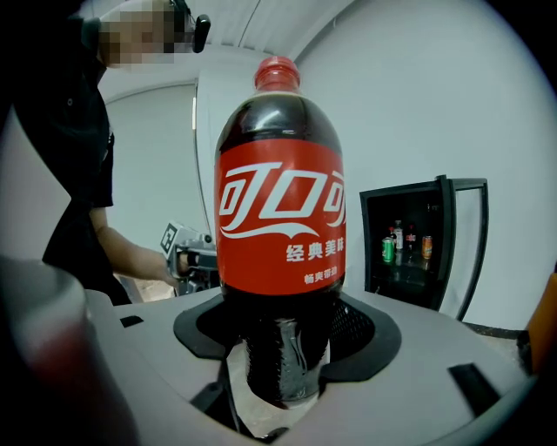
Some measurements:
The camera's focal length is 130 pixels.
straight-line distance point column 307, row 212 to the bottle at column 278, row 218: 15 millimetres
measured distance point column 175, row 140 to point column 377, row 145: 1540 millimetres
the bottle at column 278, row 218 range from camera: 62 millimetres
camera depth of point column 299, row 333: 68 millimetres
point column 191, row 219 depth value: 883 millimetres
depth of point column 245, row 131: 64 millimetres
camera proximity point column 175, row 140 vs point column 307, row 212: Point column 307, row 212
